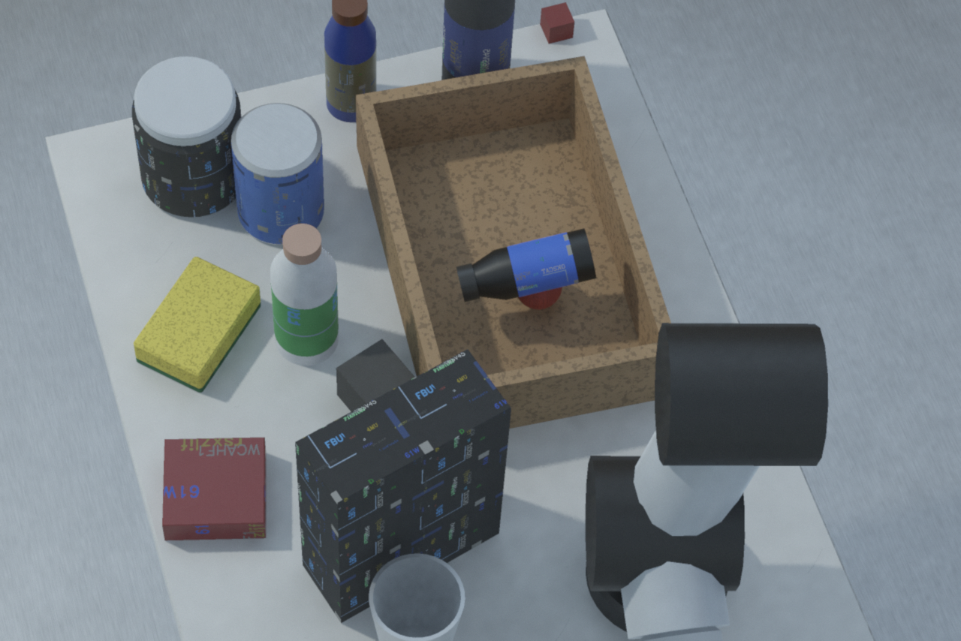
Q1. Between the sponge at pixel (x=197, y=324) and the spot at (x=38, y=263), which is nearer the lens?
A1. sponge at pixel (x=197, y=324)

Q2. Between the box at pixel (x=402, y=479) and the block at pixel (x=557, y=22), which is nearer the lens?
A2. box

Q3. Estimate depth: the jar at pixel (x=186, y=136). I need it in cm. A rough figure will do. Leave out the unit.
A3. 198

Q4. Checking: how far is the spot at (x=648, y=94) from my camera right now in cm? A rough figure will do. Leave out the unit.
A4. 313

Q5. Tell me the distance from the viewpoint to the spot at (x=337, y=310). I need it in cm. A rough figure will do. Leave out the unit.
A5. 198

